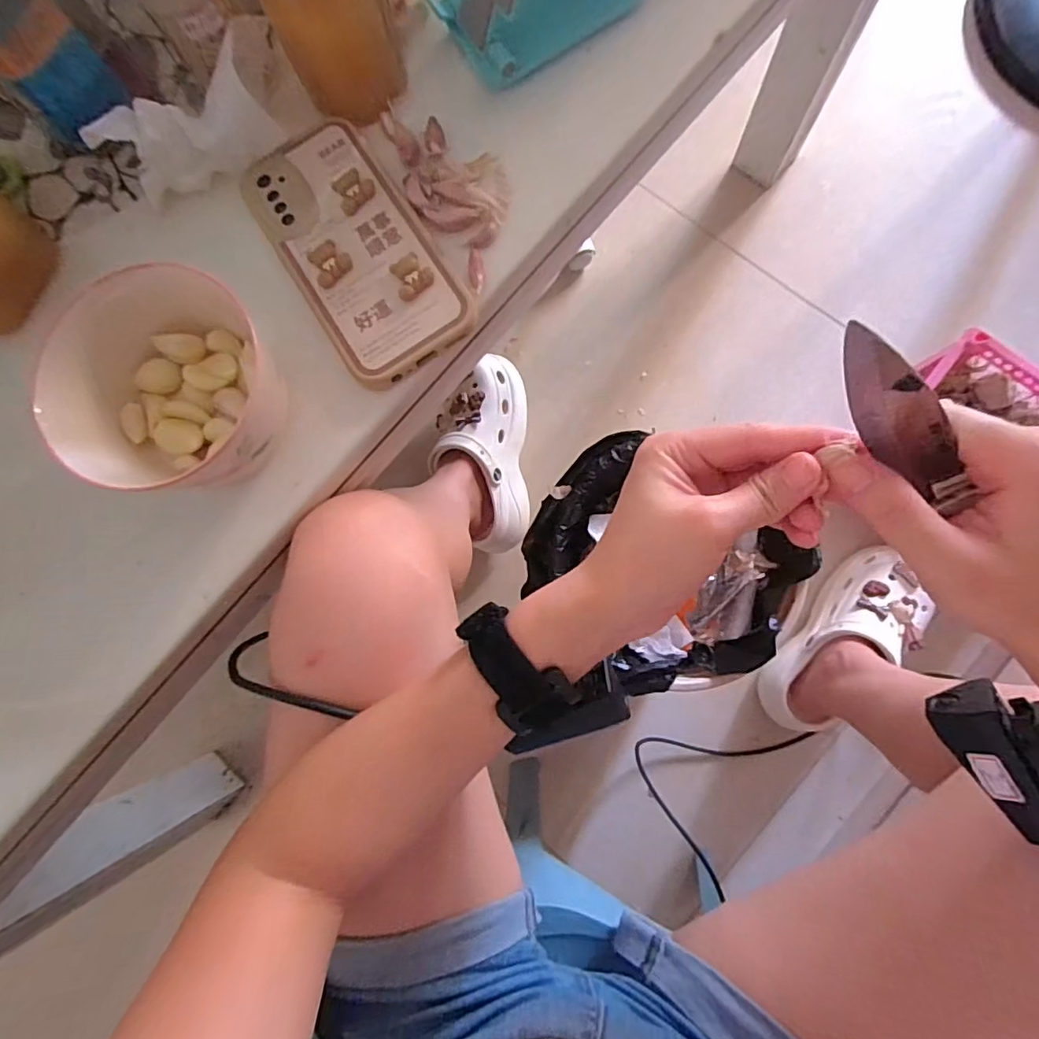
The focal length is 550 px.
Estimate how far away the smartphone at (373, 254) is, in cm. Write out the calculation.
Opposite edges: (285, 142), (425, 361)
True size across the line of sight ≈ 14.9 cm
Apparent size = √((425 - 285)² + (361 - 142)²) = 260 px
Depth = focal length × true size / apparent size = 550 × 14.9 / 260 = 31.5 cm
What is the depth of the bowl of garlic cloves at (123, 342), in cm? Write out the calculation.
Opposite edges: (31, 395), (287, 395)
True size across the line of sight ≈ 13.4 cm
Apparent size = 287 - 31 = 256 px
Depth = focal length × true size / apparent size = 550 × 13.4 / 256 = 28.8 cm
